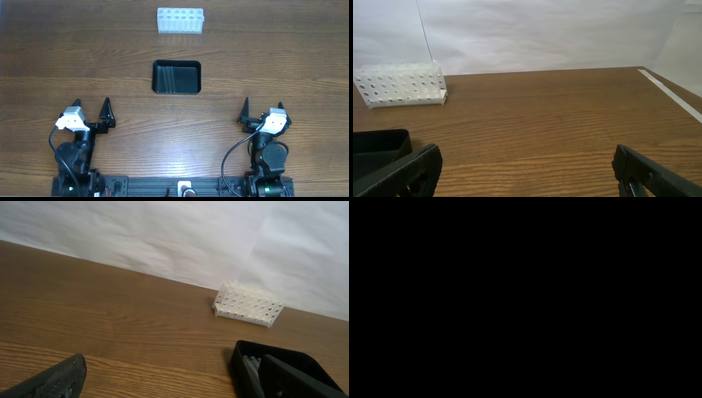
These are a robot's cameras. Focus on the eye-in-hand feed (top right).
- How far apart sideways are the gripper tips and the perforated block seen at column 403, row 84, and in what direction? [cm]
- 29.5 centimeters to the left
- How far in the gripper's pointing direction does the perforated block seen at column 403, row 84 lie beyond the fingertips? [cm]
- 30.3 centimeters
